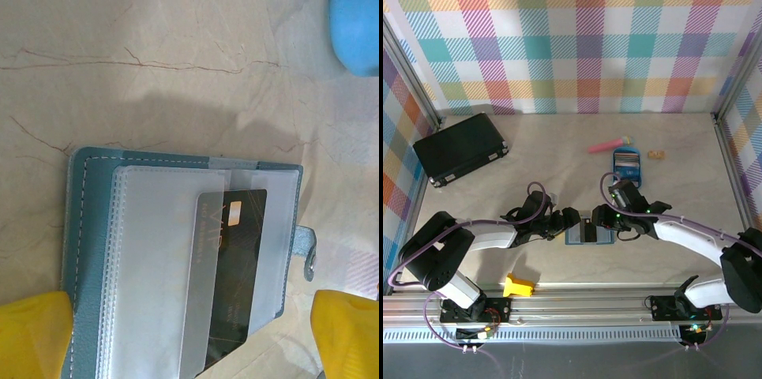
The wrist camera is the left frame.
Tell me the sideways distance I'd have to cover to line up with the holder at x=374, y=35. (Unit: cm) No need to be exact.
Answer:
The side-to-side move that centers the gripper on the holder at x=374, y=35 is 11 centimeters right.
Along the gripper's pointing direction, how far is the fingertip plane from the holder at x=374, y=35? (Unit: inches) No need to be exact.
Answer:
Measured along the approach axis, the fingertips are short of the holder at x=374, y=35 by 6 inches.
